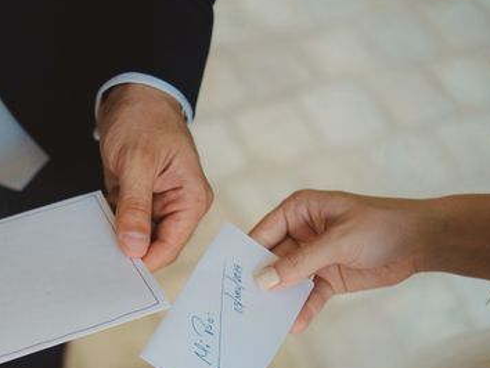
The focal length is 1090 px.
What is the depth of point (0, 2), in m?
0.824
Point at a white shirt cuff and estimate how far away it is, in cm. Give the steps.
Position in the image: (147, 83)
Edge pixels: (97, 93), (183, 93)
Size in the image = 183 - 97 = 86 px
Physical size ≈ 7.1 cm
Depth = focal length × physical size / size in the image = 1090 × 7.1 / 86 = 90.0 cm
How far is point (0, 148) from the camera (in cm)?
93.3
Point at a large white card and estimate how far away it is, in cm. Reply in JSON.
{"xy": [22, 284], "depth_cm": 80.8}
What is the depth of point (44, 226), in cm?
84.3
